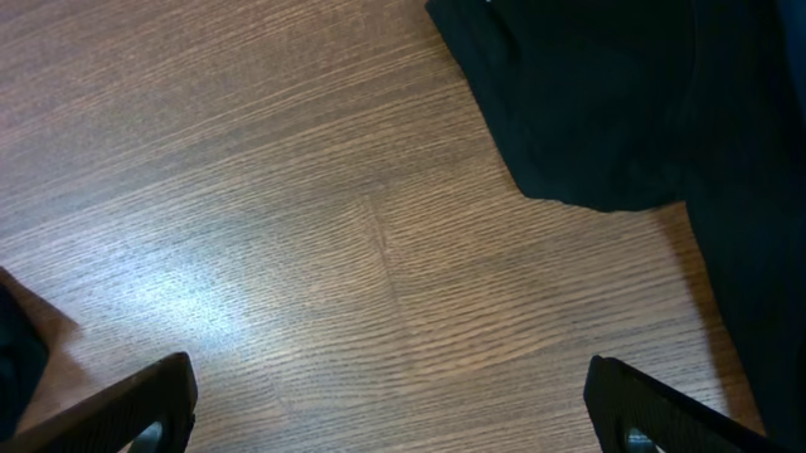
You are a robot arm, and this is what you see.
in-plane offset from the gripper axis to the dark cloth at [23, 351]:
left: 22.4 cm / down: 9.7 cm
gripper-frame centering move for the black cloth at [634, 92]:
right: 10.5 cm / up: 5.0 cm
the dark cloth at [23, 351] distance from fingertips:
27.0 cm
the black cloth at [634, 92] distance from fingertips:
16.7 cm
